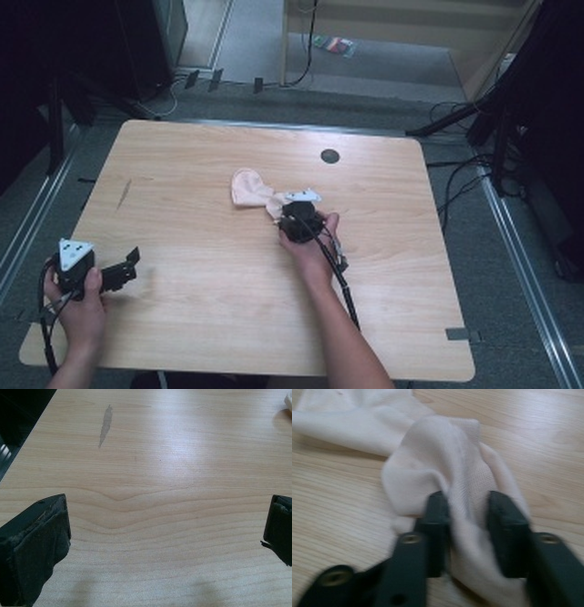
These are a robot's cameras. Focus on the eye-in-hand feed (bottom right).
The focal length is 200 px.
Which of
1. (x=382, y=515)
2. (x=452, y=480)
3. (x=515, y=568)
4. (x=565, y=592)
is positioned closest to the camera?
(x=565, y=592)

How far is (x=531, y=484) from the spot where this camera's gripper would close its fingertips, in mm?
48

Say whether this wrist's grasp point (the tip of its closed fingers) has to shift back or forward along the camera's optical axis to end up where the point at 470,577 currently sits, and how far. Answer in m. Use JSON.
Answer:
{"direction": "back", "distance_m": 0.032}

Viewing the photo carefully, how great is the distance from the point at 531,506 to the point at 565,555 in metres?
0.060

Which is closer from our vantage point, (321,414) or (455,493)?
(455,493)

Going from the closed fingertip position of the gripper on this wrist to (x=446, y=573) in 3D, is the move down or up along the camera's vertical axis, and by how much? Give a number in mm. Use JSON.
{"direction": "down", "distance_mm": 25}

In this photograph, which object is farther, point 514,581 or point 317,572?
point 317,572

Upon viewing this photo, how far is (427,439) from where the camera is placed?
101 millimetres

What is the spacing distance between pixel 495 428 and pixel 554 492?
6.3 cm

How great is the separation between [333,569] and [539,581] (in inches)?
2.57

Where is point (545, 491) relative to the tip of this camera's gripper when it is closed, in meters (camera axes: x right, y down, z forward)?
(0.052, -0.013, 0.008)

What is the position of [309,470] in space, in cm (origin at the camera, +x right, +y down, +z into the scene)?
(-8.3, -1.8, 13.4)

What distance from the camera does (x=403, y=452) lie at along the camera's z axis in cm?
10.9

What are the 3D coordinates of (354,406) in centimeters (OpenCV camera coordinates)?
(-5.9, -6.5, 14.4)

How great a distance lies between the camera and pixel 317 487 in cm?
12.8

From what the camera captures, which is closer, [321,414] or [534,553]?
[534,553]

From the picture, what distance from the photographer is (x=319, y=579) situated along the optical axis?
0.060m

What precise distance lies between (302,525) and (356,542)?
3.4 cm

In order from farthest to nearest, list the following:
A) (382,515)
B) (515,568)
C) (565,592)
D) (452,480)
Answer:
(382,515), (452,480), (515,568), (565,592)

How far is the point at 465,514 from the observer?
0.284ft

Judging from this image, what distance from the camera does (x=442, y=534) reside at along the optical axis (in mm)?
73

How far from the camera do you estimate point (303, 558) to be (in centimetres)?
10.7

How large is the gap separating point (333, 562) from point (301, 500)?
0.153 feet

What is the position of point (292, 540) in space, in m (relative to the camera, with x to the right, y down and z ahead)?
(-0.079, 0.023, 0.112)

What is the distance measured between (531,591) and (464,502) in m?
0.044

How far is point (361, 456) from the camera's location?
5.44 inches

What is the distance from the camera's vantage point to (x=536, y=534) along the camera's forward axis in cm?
7.0
